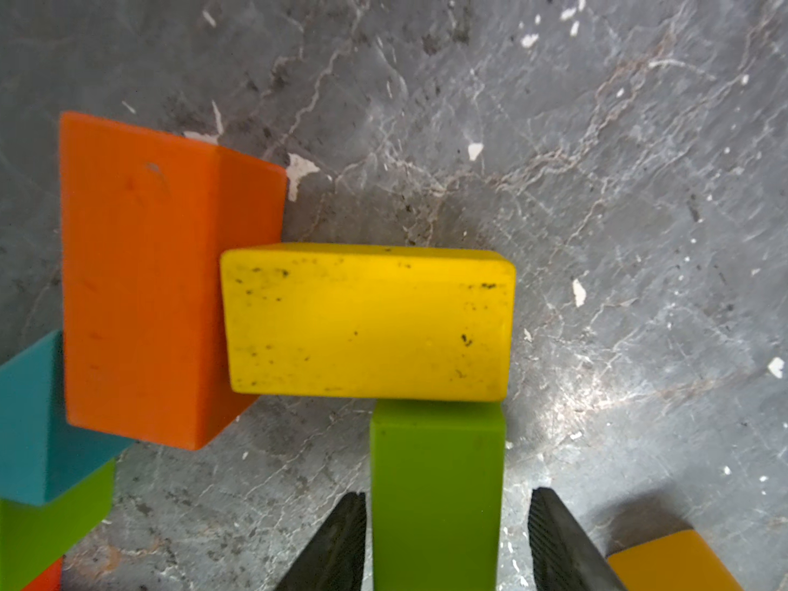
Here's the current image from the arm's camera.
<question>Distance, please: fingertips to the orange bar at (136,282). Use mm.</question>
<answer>85 mm</answer>
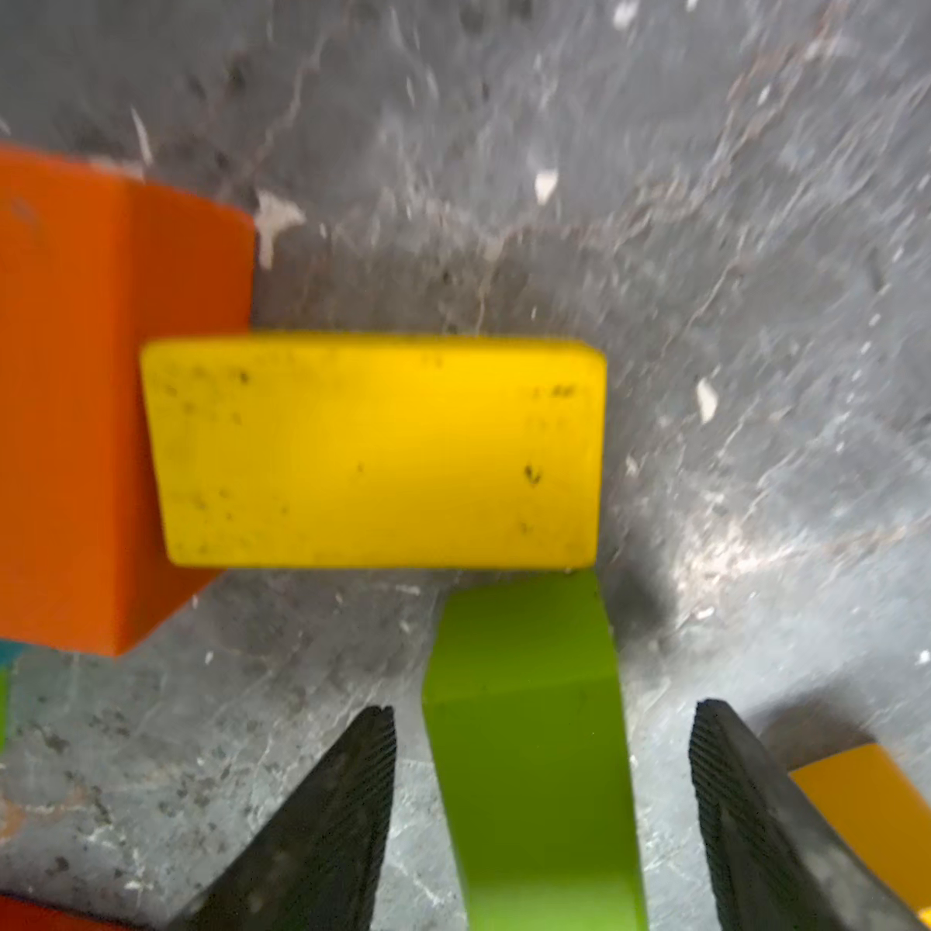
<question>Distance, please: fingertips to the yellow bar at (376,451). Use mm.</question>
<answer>62 mm</answer>
